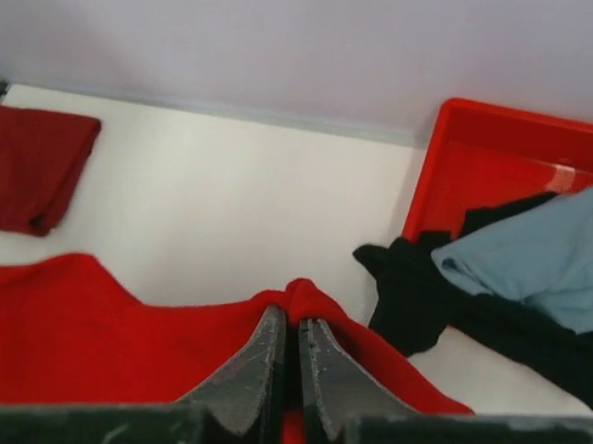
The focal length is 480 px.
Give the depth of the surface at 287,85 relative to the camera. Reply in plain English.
The surface at 287,85 is at a depth of 26.9 in.
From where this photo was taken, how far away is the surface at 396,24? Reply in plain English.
In camera coordinates, the surface at 396,24 has a depth of 21.2 in.
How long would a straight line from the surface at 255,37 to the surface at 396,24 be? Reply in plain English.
The straight-line distance between the surface at 255,37 and the surface at 396,24 is 7.1 in.
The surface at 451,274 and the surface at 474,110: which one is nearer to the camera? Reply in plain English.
Of the surface at 451,274 and the surface at 474,110, the lower depth value goes to the surface at 451,274.
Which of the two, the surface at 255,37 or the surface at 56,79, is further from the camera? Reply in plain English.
For the surface at 255,37 versus the surface at 56,79, the deeper object is the surface at 56,79.
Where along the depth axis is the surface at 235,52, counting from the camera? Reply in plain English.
The scene depth at the surface at 235,52 is 25.7 in.
